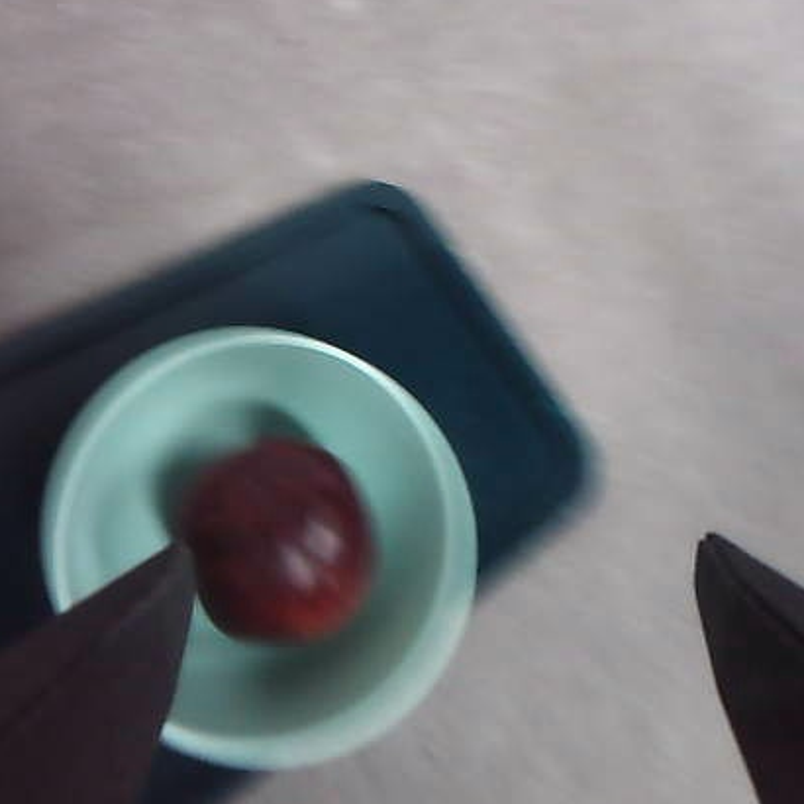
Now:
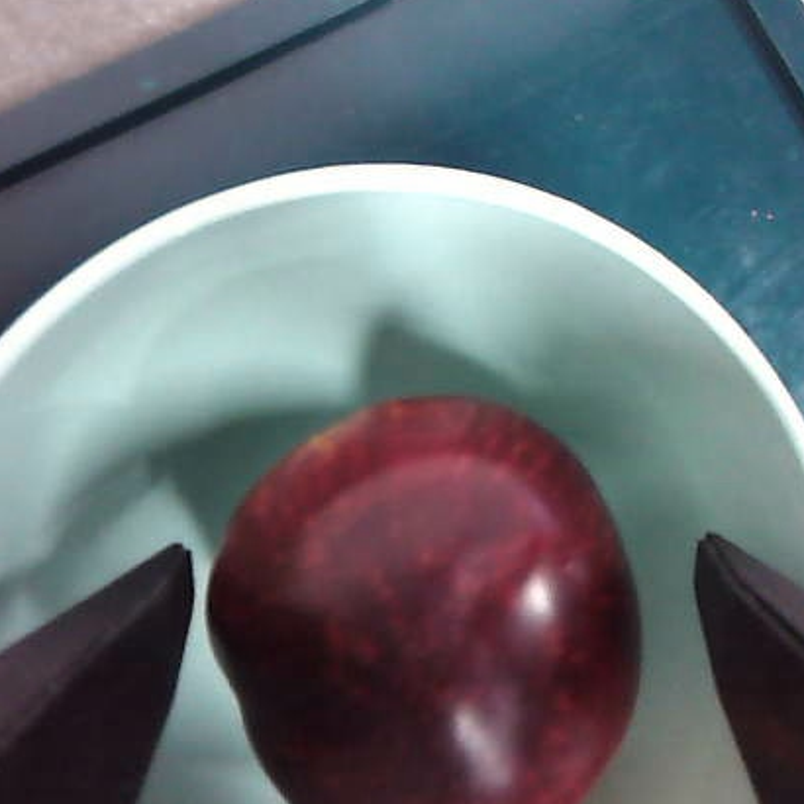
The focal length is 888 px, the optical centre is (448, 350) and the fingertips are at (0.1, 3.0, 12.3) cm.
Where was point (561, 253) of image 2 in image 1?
[345, 377]
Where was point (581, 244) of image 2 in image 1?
[352, 372]
